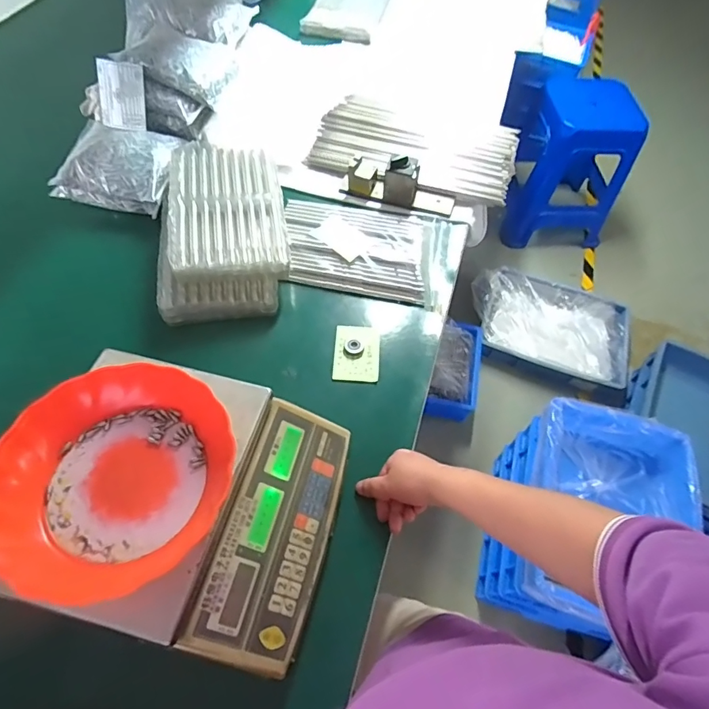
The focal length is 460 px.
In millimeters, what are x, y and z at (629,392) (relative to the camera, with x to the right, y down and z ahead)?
(855, 117, 1413)

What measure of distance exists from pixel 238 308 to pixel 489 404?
1058 millimetres

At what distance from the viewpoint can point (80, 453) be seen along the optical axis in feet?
1.49

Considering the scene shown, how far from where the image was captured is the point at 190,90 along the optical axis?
82.3 centimetres

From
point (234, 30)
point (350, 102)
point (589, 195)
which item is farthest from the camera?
point (589, 195)

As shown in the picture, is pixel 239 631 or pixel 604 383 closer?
pixel 239 631

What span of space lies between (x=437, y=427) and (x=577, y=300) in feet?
2.31

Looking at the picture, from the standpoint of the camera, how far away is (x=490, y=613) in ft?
3.72

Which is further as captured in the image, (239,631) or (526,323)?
(526,323)

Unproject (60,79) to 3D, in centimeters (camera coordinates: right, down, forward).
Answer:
(-57.9, -54.2, 89.5)

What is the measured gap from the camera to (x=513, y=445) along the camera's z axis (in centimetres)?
120.9

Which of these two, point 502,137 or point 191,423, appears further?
point 502,137

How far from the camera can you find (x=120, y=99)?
77.8cm

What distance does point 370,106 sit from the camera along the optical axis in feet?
3.54

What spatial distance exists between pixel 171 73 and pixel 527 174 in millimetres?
1360

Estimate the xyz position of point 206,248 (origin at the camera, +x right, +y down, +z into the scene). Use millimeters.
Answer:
(-215, -154, 662)

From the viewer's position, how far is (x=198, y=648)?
15.86 inches

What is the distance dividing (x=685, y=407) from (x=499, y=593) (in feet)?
3.03

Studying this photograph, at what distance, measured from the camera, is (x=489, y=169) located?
35.53 inches

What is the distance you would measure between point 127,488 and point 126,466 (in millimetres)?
21

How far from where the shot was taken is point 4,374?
61.8cm

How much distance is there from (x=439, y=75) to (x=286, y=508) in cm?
112.0

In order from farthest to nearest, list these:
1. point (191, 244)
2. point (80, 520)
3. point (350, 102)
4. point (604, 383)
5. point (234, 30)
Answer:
point (604, 383)
point (350, 102)
point (234, 30)
point (191, 244)
point (80, 520)
